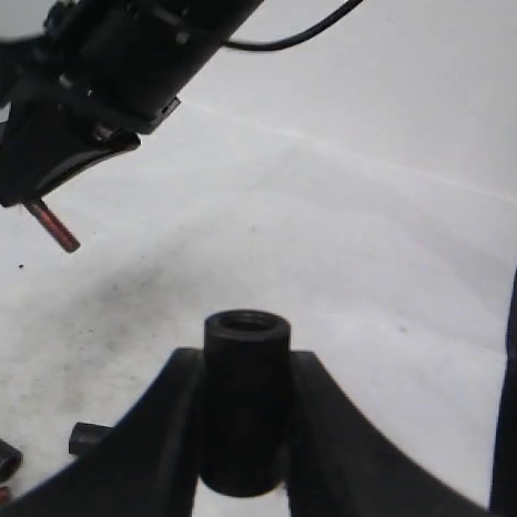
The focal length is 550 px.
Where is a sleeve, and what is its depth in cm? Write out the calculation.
Position in the image: (246, 426)
Edge pixels: (246, 496), (249, 310)
Apparent size = √((249 - 246)² + (496 - 310)²) = 186 px
Physical size ≈ 3.6 cm
Distance = focal length · physical size / apparent size = 550 · 3.6 / 186 = 10.6 cm
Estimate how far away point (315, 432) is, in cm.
8.4
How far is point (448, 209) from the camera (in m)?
0.644
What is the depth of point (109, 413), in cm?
33.8
